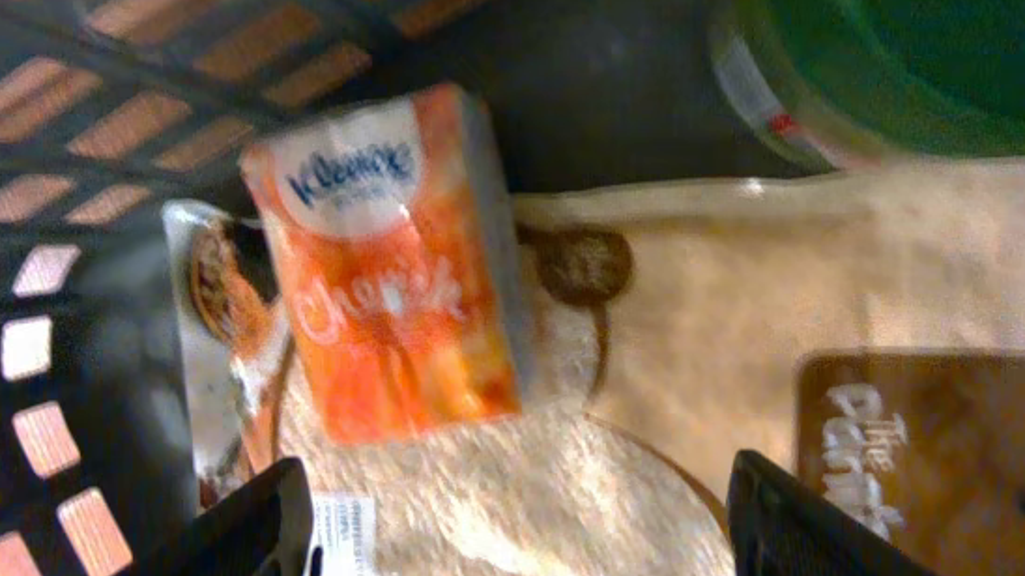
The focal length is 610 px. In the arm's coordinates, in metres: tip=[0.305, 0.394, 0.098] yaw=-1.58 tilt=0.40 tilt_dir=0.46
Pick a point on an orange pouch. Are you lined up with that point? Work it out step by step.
Orange pouch: pixel (375, 180)
Going straight down, the gripper lands at: (565, 380)
Gap right in the picture ~ -0.037 m
Gap up in the picture ~ 0.050 m
Picture right, in the arm's axes = (cos(yaw), sin(yaw)) = (cos(-1.58), sin(-1.58)) = (-0.009, -1.000)
Picture up, in the arm's axes = (-sin(yaw), cos(yaw)) = (1.000, -0.009)
Move = gap right * picture right + gap up * picture up = -0.037 * (-0.009, -1.000) + 0.050 * (1.000, -0.009) = (0.050, 0.037) m
New position = tip + move = (0.305, 0.394) + (0.050, 0.037) = (0.355, 0.431) m
Distance to move = sqrt(0.050**2 + 0.037**2) = 0.062 m
Lined up (within 0.02 m)? 0.062 >= 0.02, so no
